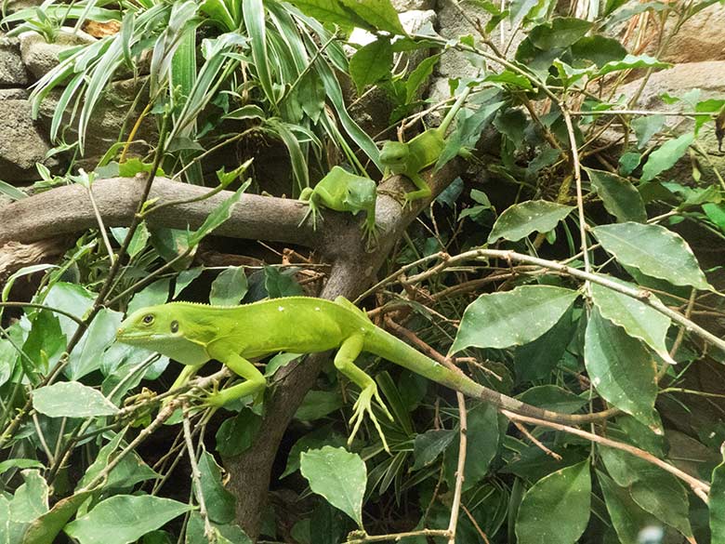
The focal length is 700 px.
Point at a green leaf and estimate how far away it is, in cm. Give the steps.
Location: (512, 316)
Edge pixels: (455, 336), (578, 295)
Span in pixels = √((578 − 455)² + (336 − 295)²) = 130 px
Actual span ≈ 8.2 cm
Distance from the camera = focal length × actual span ÷ span in pixels = 700 × 8.2 ÷ 130 = 44.2 cm
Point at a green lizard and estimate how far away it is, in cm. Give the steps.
Location: (295, 334)
Edge pixels: (127, 319), (588, 419)
Span in pixels = √((588 − 127)² + (419 − 319)²) = 472 px
Actual span ≈ 37.6 cm
Distance from the camera = focal length × actual span ÷ span in pixels = 700 × 37.6 ÷ 472 = 55.8 cm
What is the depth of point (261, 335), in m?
0.56
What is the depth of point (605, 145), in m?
0.74
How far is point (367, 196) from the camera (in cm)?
63.3
